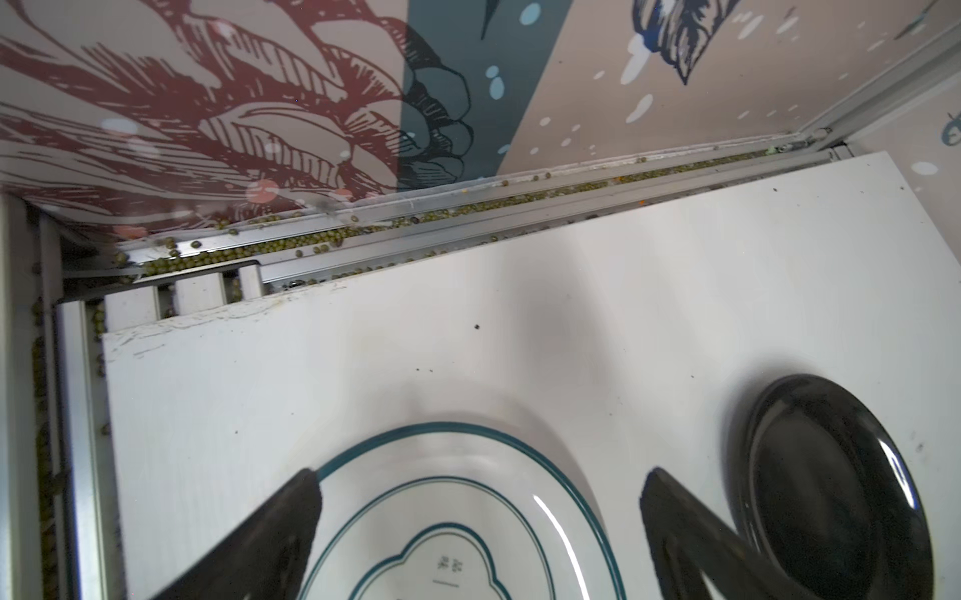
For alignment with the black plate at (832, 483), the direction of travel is right.
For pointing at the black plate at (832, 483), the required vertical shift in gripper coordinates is down.
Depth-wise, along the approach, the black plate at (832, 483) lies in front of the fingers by 7.8cm.
